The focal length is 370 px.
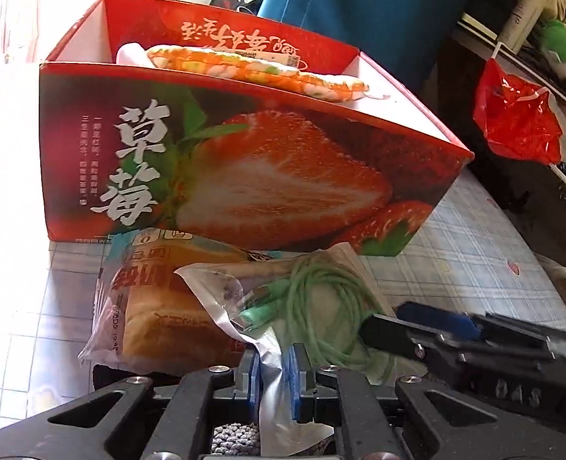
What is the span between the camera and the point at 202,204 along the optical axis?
238mm

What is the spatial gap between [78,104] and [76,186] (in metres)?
0.06

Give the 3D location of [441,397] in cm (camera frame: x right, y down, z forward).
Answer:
(4.2, 4.3, 8.4)

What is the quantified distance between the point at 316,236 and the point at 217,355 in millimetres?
150

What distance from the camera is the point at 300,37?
385 millimetres

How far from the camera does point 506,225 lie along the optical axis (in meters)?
0.53

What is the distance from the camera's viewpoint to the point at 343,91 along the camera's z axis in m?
0.32

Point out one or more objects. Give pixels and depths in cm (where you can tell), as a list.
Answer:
- coiled green cable (308, 296)
- red strawberry-print box (258, 177): 23.3 cm
- red plastic bag (516, 117): 43.5 cm
- wrapped bread packet (160, 317): 16.4 cm

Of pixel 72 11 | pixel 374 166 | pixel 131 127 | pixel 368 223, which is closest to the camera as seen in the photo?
pixel 131 127

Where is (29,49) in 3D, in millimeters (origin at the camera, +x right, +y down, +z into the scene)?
(-628, -474, 693)

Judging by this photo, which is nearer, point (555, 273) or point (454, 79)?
point (555, 273)

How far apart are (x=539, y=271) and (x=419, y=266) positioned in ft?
0.93

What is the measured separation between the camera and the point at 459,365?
0.472ft

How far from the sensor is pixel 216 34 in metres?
0.36

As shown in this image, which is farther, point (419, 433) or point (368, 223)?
point (368, 223)

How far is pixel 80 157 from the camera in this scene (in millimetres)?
185

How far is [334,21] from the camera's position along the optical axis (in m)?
0.49

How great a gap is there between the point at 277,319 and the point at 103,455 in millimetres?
112
